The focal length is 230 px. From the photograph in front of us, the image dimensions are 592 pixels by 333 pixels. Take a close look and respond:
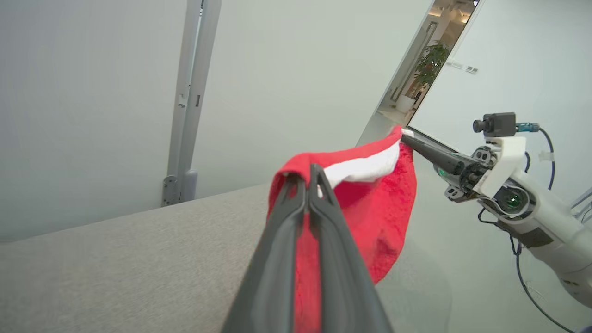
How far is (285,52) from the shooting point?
0.728m

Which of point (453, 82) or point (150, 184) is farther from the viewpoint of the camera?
point (453, 82)

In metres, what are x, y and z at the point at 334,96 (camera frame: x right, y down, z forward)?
(0.169, -0.277, 1.005)

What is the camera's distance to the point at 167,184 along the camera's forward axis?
71.9cm

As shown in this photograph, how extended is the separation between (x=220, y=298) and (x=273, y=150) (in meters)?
0.681

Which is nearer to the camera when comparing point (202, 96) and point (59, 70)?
point (59, 70)

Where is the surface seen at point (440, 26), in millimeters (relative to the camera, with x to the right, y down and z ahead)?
(2552, -2356, 3903)

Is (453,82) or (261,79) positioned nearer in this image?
(261,79)

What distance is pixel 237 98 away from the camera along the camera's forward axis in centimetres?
71.4

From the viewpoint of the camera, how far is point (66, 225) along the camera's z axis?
22.34 inches

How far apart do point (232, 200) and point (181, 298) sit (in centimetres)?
23.8

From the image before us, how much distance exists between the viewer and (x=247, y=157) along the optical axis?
0.890 meters

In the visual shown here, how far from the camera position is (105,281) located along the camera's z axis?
0.954ft

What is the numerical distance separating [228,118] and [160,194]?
1.074 ft

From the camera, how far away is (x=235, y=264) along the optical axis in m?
0.373

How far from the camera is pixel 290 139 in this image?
3.235ft

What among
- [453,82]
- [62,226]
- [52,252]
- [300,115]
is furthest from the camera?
[453,82]

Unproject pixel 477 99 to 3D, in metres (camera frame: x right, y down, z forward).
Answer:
(2.743, -0.906, 3.357)

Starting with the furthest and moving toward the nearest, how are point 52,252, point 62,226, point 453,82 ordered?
point 453,82 → point 62,226 → point 52,252

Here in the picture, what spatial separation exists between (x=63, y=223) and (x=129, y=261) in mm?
429

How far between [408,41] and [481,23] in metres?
3.348

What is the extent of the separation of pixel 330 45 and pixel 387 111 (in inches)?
170.63

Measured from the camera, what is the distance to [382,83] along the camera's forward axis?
1.184m
